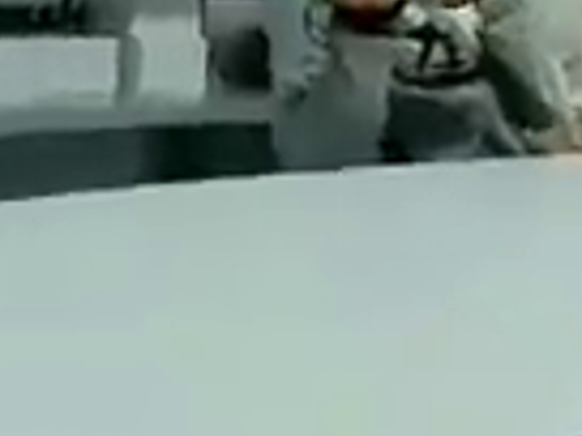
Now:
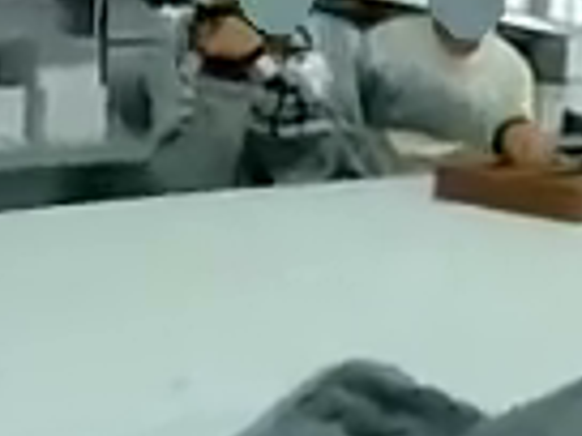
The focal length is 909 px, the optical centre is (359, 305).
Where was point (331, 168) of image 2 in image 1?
[478, 141]
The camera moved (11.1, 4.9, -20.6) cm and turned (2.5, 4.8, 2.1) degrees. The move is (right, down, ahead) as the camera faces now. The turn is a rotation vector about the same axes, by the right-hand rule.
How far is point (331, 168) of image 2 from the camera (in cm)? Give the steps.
Match in image 1: (478, 141)
Lens distortion: small
Corrected for the turn = (478, 141) rotated by (-2.5, -4.8, -2.1) degrees = (395, 180)
Parallax in x = 395 − 331 = 64 px
Pixels from centre = 395 − 359 = 36 px
Depth = (focal length × move right − pixels from centre × move ahead) / parallax = (909 × 11.1 − 36 × (-20.6)) / 64 = (10089.9 − (-741.6)) / 64 = 10831.5 / 64 = 169.2 cm
